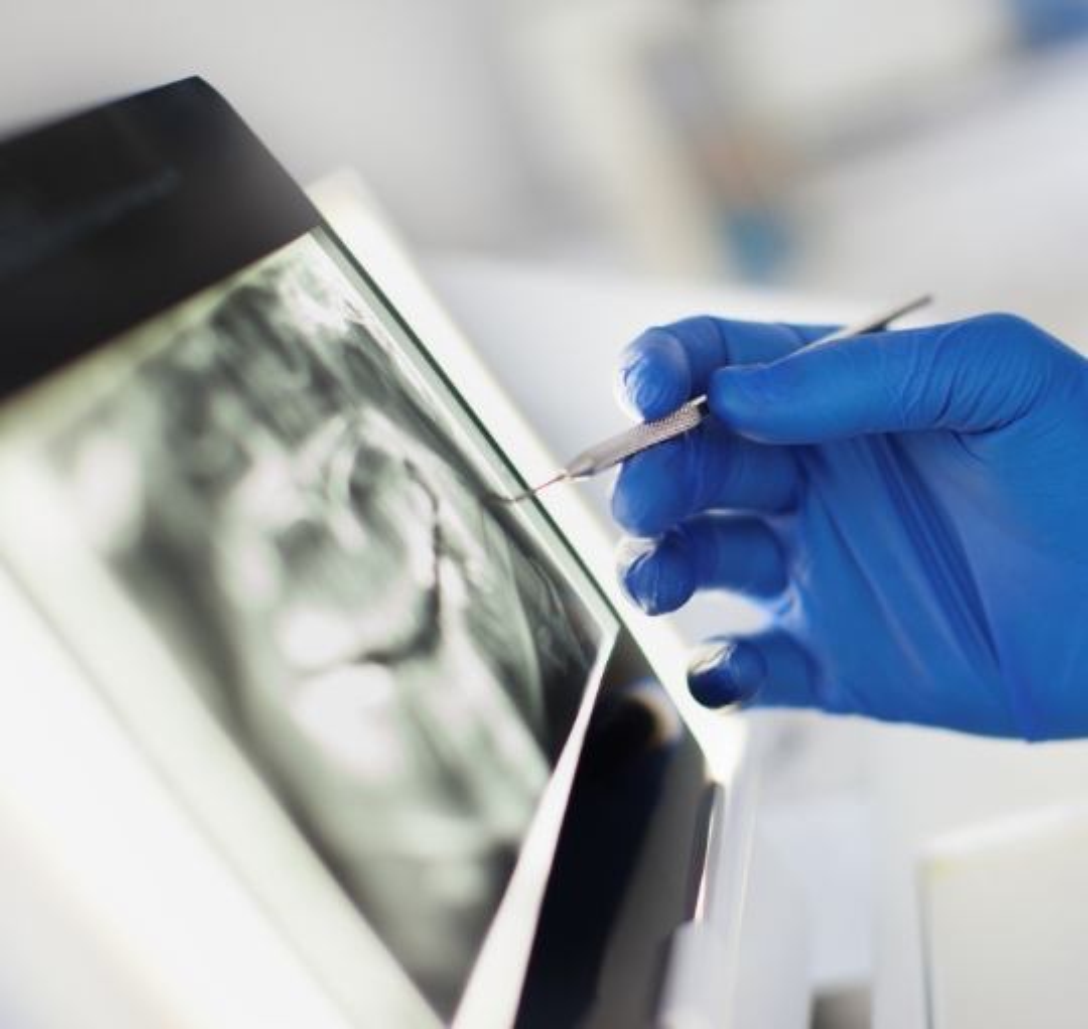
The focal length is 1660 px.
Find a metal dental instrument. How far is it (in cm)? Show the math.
Pixel: (686, 415)
Endpoints: (508, 500), (927, 295)
Size in the image = √((927 − 508)² + (500 − 295)²) = 466 px
True size ≈ 10.5 cm
Depth = focal length × true size ÷ size in the image = 1660 × 10.5 ÷ 466 = 37.4 cm
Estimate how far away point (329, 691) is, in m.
0.307
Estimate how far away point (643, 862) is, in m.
0.367
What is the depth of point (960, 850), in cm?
46.9
